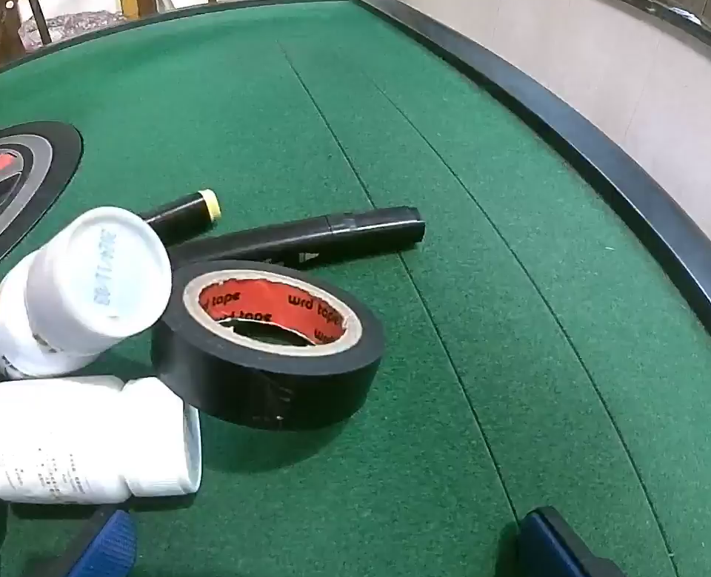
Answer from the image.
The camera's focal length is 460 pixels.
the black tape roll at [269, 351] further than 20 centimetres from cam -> No.
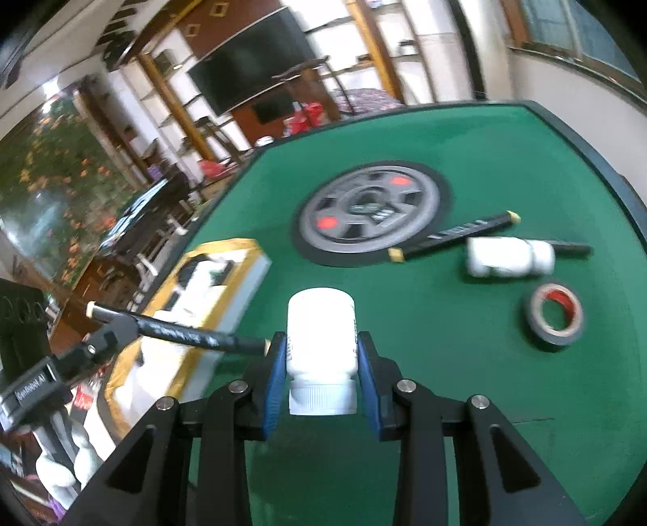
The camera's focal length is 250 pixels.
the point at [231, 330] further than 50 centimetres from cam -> No.
